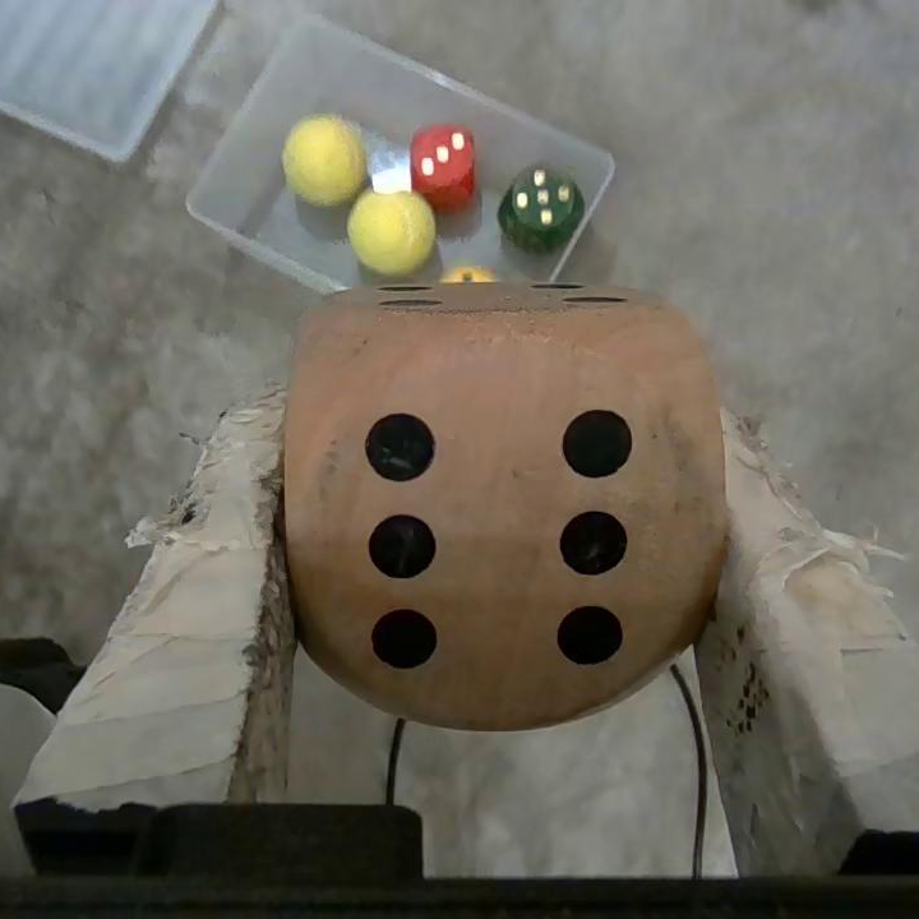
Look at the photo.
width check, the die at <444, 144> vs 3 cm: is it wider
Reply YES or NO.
YES
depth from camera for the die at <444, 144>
~60.7 cm
